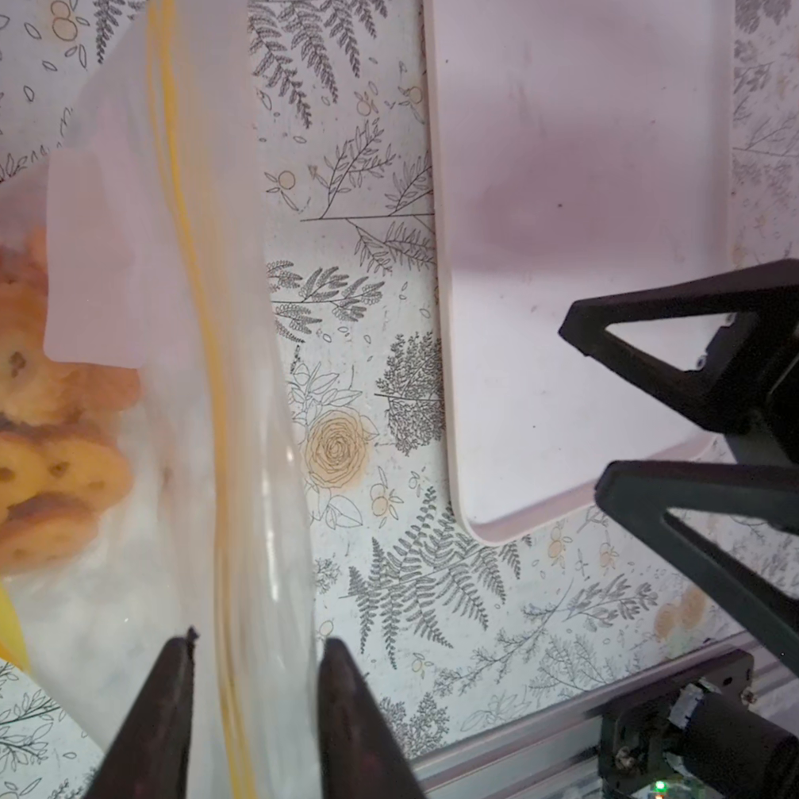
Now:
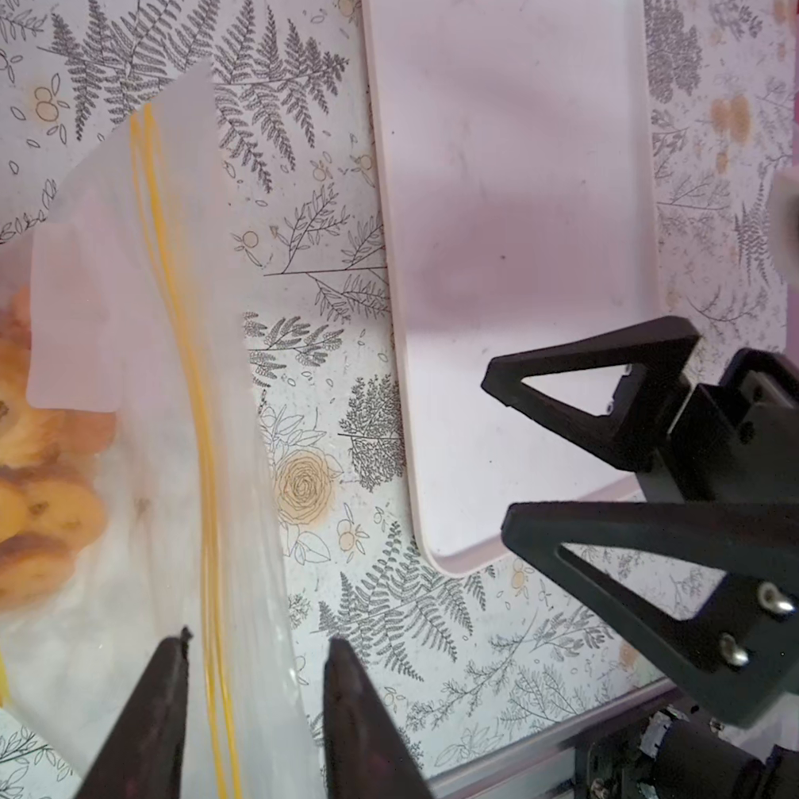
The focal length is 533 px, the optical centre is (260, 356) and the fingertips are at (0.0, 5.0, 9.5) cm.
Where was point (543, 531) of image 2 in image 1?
[648, 493]
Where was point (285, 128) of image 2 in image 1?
[327, 53]
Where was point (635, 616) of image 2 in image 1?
[748, 592]
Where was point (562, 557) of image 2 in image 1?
[668, 523]
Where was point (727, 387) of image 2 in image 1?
out of view
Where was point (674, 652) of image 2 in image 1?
[796, 636]
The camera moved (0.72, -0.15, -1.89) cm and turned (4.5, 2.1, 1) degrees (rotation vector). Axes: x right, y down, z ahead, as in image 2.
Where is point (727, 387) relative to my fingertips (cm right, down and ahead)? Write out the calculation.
Match in image 1: out of view, so can't triangulate
Depth by eye ≈ 20.2 cm
Right of the camera = (x − centre x) × depth / focal length = (727 − 260) × 20.2 / 533 = 17.7 cm
Down from the camera = (y − centre y) × depth / focal length = (387 − 356) × 20.2 / 533 = 1.2 cm
From the fingertips = (right, down, depth) − fingertips = (17.7, 1.2, 20.2) − (0.0, 5.0, 9.5) = (17.7, -3.8, 10.7) cm
Between the fingers? no
